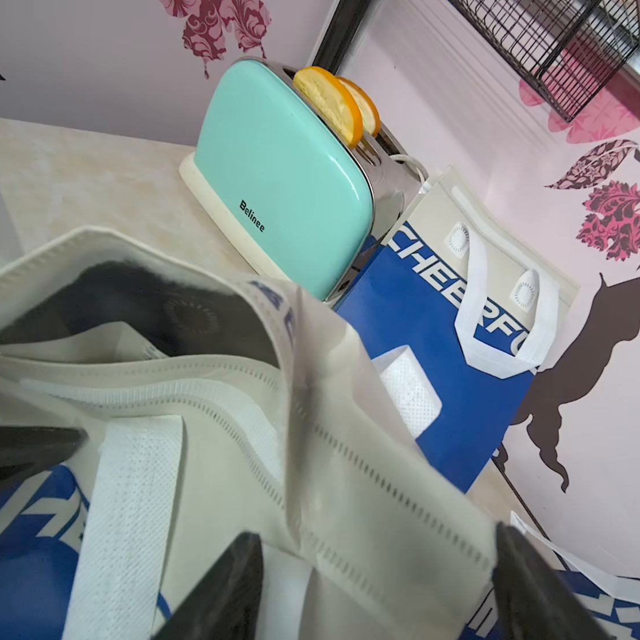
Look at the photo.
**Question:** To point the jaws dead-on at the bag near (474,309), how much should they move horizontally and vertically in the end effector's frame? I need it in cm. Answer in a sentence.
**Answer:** To line the gripper up with the bag near (474,309) in its own frame, it should move 9cm to the right and 6cm down.

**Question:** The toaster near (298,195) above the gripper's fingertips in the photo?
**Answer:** Yes.

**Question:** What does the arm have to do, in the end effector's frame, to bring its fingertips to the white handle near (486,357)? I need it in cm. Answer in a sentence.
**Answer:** Go 10cm to the right, 9cm down and 25cm forward.

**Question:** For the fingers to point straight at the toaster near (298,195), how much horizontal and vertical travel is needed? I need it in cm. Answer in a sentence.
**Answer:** That's 9cm to the left and 2cm up.

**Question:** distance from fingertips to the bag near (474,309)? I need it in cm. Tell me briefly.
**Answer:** 29cm in a straight line.

